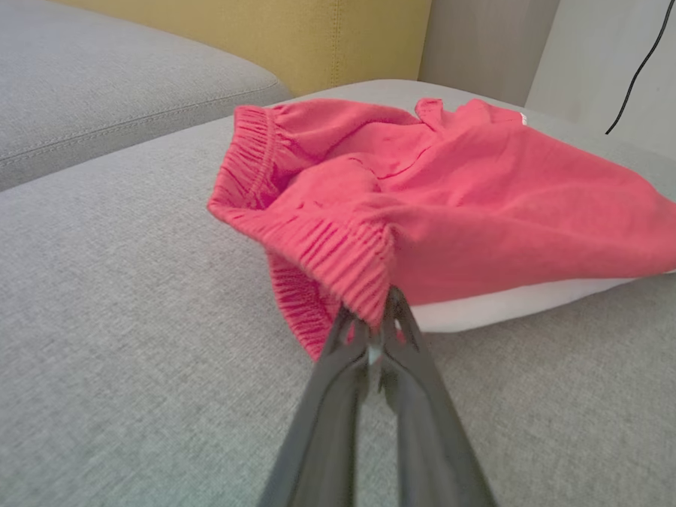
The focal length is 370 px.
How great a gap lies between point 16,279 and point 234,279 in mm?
95

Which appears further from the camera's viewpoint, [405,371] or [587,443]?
[587,443]

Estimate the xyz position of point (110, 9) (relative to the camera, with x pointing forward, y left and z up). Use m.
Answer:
(0.915, 0.539, 0.580)

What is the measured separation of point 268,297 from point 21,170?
0.36 meters

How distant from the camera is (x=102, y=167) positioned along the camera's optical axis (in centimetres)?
27.0

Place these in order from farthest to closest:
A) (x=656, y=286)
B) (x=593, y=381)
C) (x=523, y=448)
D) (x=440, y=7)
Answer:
(x=440, y=7), (x=656, y=286), (x=593, y=381), (x=523, y=448)

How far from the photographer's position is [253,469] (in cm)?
10.9

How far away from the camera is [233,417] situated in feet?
0.40

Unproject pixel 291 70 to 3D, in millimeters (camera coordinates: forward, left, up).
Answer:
(642, 78, 311)

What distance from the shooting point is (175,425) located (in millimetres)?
119

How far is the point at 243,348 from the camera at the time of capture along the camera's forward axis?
14.1cm

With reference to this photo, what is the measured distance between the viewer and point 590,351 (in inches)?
5.96

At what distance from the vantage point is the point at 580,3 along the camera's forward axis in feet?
2.51

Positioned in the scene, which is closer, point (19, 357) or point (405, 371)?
point (405, 371)

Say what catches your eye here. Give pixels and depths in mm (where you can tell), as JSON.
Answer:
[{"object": "yellow cushion", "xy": [252, 19], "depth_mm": 645}, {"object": "garment", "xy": [478, 207]}]

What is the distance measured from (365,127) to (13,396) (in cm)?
20.6

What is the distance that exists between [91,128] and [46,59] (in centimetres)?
16.2

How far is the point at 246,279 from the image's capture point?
0.17m
